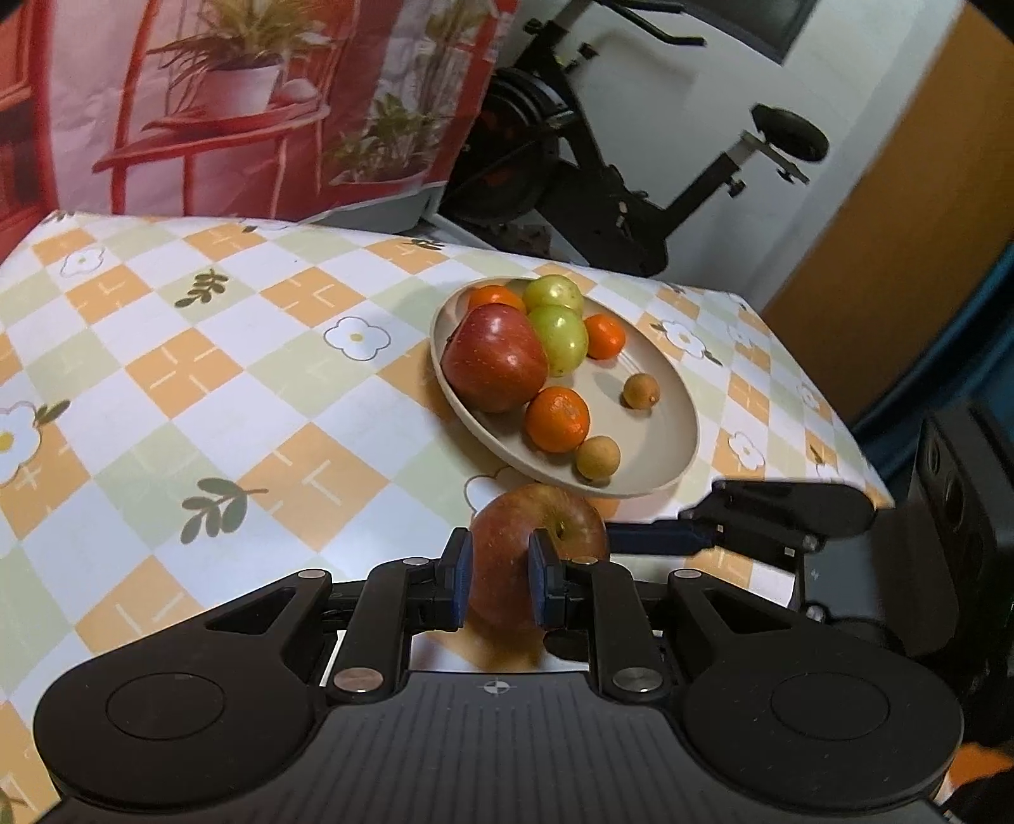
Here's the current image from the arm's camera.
What does the red apple near (494, 364) measure across? Round it.
=> 5 cm
nearer the camera? the exercise bike near (512, 170) or the red apple near (494, 364)
=> the red apple
Between the green fruit near (561, 330) and the red apple near (494, 364), how far is it? Round it.
=> 7 cm
